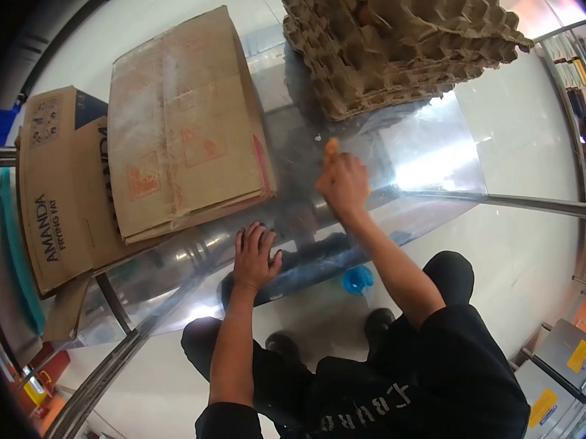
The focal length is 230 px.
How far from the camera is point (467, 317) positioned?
0.698ft

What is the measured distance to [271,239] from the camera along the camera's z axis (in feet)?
1.501

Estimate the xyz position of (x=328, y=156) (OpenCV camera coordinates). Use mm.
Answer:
(70, -125, 429)

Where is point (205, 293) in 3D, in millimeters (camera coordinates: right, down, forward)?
(-452, 374, 1045)

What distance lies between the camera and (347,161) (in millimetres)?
406

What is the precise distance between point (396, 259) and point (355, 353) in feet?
1.605

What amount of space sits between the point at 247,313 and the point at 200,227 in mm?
1022

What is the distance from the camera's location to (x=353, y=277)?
1.890 feet

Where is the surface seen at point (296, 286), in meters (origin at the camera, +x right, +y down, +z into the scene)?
(0.006, 0.157, 0.515)

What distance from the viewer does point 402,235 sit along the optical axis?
47.3cm

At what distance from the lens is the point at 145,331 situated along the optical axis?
51.9 cm

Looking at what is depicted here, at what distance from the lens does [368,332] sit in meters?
0.630

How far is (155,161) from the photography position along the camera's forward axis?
0.294 meters

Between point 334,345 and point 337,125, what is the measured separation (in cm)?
64.6

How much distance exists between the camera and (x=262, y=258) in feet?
1.483
